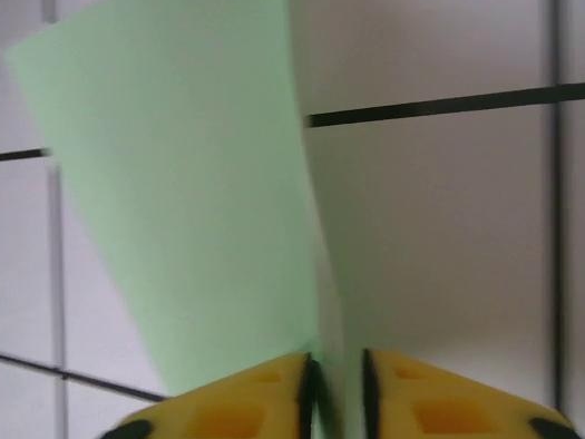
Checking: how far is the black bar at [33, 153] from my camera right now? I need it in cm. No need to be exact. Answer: 20 centimetres.
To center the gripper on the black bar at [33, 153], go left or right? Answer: Left.
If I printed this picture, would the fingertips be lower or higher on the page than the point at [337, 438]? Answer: Higher.
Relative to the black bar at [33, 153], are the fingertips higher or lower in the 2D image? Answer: Lower.
